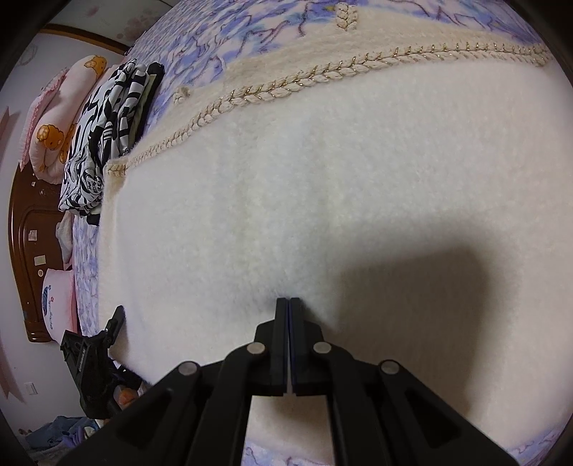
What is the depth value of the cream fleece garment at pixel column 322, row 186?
11.4 centimeters
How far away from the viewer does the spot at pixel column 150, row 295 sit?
18.6 centimeters
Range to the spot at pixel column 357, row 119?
10.6 centimeters
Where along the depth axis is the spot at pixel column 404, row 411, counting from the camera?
4.3 centimeters
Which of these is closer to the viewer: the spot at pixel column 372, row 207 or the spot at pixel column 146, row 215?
the spot at pixel column 372, row 207
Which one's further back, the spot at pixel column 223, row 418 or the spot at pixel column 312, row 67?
the spot at pixel column 312, row 67
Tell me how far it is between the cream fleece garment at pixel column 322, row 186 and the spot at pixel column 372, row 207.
2.9 centimeters
